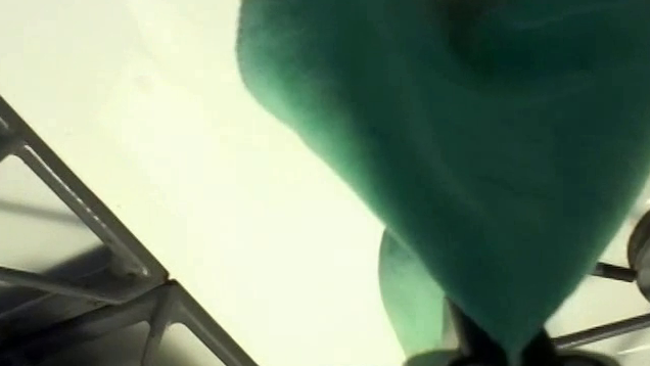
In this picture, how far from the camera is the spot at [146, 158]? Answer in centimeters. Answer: It's about 39.3 centimeters away.
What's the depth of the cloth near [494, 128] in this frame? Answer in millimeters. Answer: About 159 millimeters from the camera.
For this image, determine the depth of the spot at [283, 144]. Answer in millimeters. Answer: Roughly 376 millimeters from the viewpoint.
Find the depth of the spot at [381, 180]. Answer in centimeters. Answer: Close to 15.1 centimeters.
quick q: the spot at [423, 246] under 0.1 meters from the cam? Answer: No
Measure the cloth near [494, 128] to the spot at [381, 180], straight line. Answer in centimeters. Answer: Best guess: 2.8 centimeters.
